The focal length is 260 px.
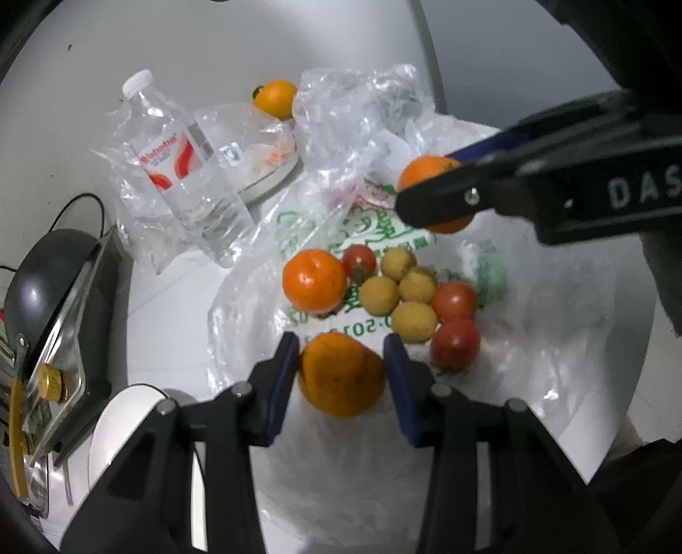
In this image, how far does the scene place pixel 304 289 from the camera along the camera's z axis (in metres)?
0.163

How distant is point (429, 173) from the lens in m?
0.103

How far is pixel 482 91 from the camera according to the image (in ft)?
1.289

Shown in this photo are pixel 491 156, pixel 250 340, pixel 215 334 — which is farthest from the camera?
pixel 250 340

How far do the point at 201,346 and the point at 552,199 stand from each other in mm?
247

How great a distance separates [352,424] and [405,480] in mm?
44

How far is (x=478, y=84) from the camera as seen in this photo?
0.386 m

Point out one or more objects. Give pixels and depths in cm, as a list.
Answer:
- tangerine [341,375]: 10.4 cm
- printed plastic bag [384,230]: 22.6 cm

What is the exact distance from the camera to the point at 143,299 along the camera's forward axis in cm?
29.3

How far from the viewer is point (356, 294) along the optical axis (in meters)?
0.189

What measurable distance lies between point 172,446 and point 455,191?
4.66 inches

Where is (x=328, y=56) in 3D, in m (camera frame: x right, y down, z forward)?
(-0.025, -0.546, 0.483)

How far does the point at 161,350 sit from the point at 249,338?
14.3 cm

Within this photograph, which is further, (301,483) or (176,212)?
(176,212)

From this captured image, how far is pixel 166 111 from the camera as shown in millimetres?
156

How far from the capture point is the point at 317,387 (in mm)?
105

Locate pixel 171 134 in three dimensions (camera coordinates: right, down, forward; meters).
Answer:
(-0.140, -0.118, 0.162)

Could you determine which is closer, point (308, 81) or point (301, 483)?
point (301, 483)
